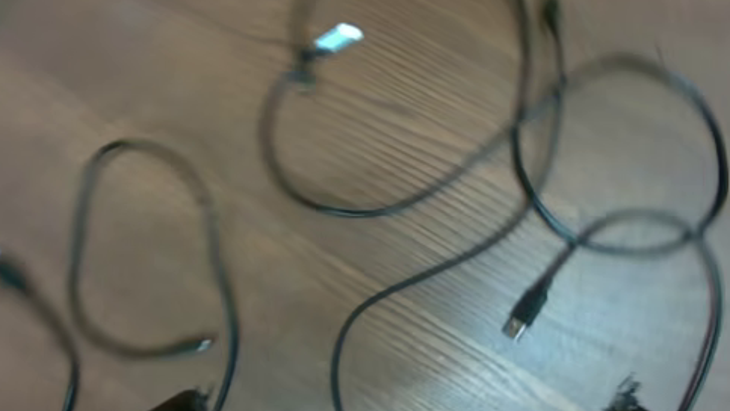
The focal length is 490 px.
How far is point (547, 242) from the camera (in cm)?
36.2
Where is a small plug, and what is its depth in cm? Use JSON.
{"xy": [528, 307], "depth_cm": 35.7}
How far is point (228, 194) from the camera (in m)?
0.371
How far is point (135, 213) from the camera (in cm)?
37.1
